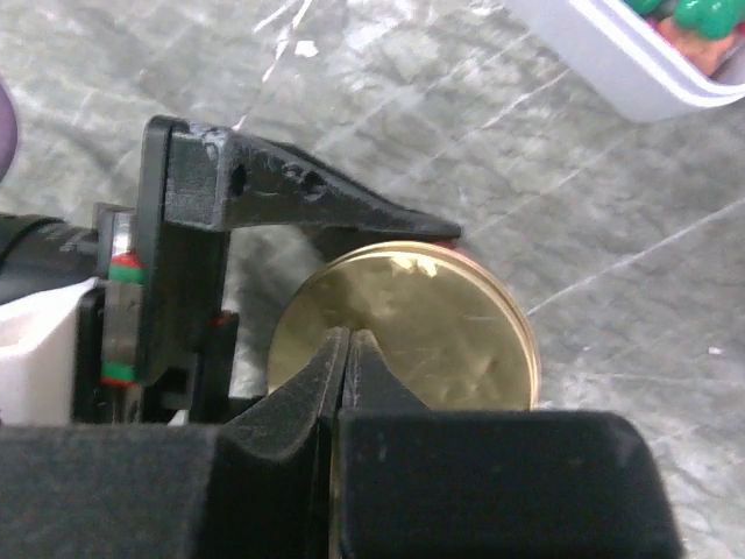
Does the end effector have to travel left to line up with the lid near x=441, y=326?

nope

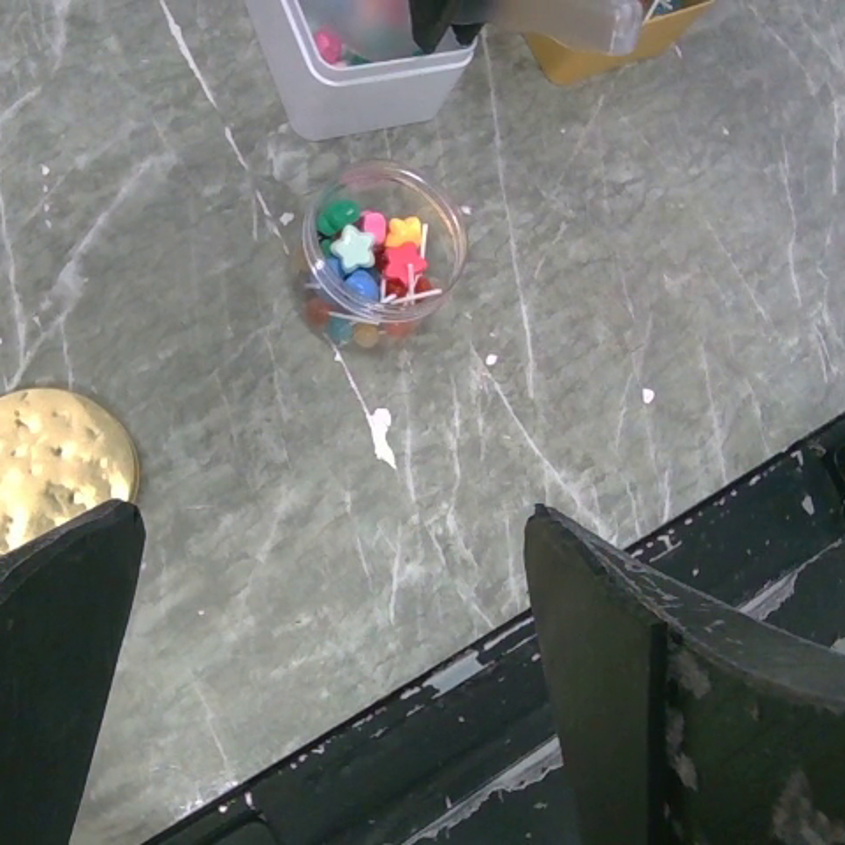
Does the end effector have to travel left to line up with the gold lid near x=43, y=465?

yep

